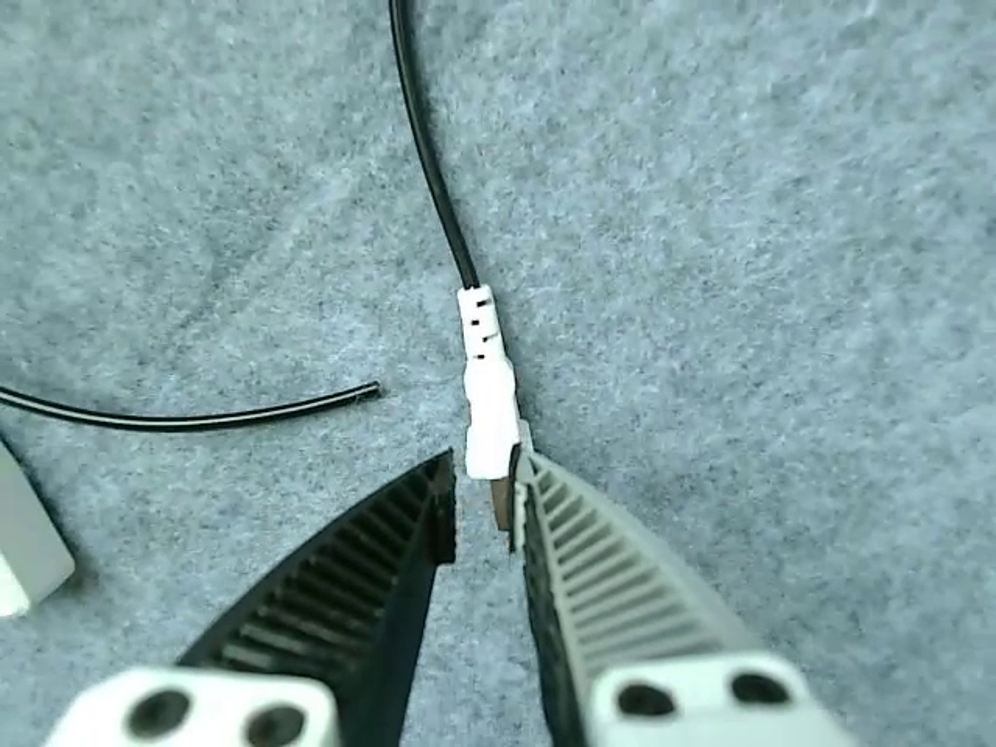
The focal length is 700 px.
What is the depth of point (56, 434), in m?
0.172
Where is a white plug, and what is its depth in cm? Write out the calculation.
Location: (495, 428)
Edges: (463, 384), (515, 381)
Size in pixels = √((515 − 463)² + (384 − 381)²) = 52 px
Real size ≈ 1.1 cm
Depth = focal length × real size ÷ size in pixels = 700 × 1.1 ÷ 52 = 14.8 cm
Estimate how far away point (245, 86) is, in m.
0.139
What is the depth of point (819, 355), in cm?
15.4
